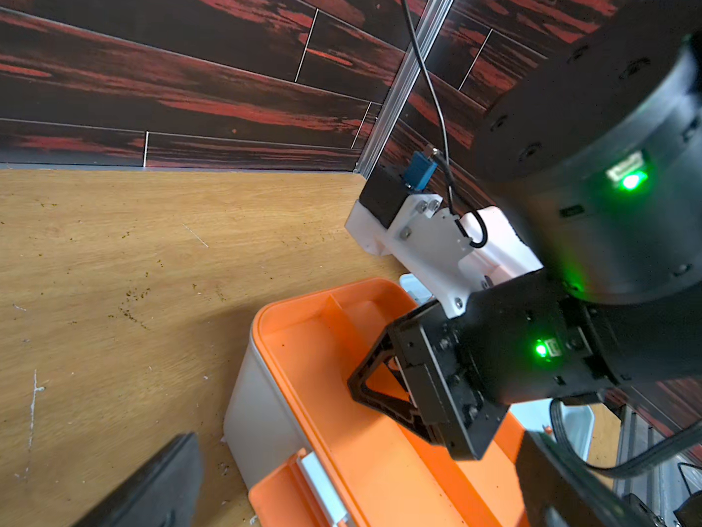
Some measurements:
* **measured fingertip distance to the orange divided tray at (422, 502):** 0.147 metres
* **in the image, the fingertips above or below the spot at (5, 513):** above
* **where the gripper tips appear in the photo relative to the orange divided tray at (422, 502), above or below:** above
